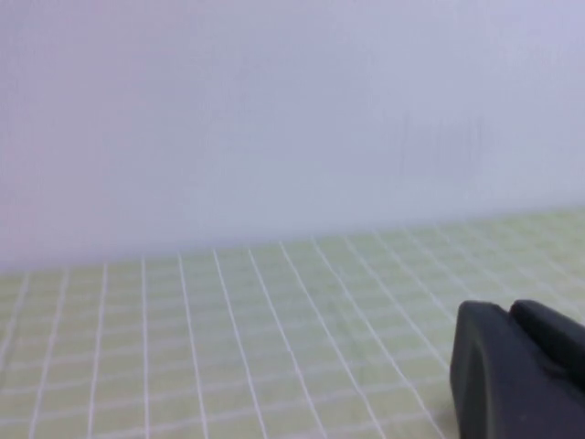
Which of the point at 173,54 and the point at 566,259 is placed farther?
the point at 566,259

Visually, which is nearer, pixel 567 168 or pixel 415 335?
pixel 415 335

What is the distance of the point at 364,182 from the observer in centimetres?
78.8

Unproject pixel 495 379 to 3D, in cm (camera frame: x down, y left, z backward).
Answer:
(2.2, -3.0, -8.0)

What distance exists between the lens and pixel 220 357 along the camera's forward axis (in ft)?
1.78

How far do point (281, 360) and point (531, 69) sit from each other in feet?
1.79

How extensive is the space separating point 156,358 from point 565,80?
0.67 meters

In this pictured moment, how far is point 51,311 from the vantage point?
632 millimetres

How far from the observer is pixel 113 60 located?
639 millimetres

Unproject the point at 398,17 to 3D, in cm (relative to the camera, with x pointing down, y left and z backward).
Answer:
(-26.2, -13.8, -69.8)

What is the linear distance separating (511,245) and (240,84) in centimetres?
42.6

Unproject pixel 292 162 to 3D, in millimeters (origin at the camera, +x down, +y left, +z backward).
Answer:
(-88, -5, -748)

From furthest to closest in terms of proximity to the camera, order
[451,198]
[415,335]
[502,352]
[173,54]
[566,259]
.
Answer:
[451,198] → [566,259] → [173,54] → [415,335] → [502,352]

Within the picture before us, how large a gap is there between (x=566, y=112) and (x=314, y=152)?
0.38 m

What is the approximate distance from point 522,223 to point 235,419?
566mm

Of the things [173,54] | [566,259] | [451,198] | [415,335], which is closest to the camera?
[415,335]

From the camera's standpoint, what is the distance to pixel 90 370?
1.737 feet

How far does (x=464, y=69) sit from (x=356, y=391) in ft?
1.57

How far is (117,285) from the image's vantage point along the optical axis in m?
0.69

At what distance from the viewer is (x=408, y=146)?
781 mm

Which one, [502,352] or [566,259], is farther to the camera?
[566,259]

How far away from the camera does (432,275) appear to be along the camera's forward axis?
0.69 m

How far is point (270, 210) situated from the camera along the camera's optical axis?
2.528 ft
